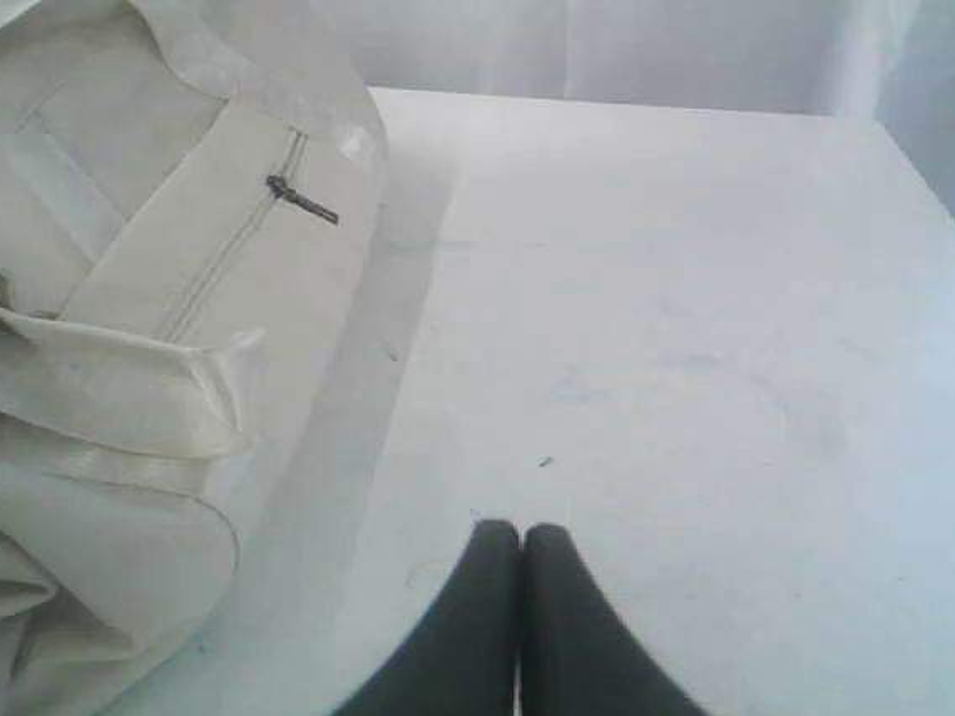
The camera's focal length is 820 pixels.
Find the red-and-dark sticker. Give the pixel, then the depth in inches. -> I'd need a view that shows the red-and-dark sticker, and this one doesn't.
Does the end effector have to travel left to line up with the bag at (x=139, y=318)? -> yes
